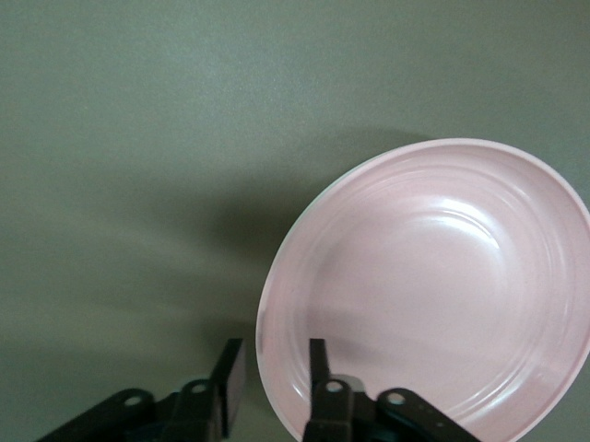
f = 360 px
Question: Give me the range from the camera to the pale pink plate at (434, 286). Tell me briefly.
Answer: 20.7 centimetres or so.

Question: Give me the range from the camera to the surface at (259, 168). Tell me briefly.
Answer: 19.4 centimetres or so.

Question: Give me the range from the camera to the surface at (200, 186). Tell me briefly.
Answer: 19.3 centimetres or so.

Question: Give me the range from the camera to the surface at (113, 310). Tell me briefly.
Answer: 20.3 centimetres or so.

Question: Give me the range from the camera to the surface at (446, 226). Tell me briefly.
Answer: 19.9 centimetres or so.

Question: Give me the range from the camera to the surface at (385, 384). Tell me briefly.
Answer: 21.5 centimetres or so.

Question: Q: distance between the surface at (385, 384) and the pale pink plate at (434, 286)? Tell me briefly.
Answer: That's roughly 6.7 centimetres.

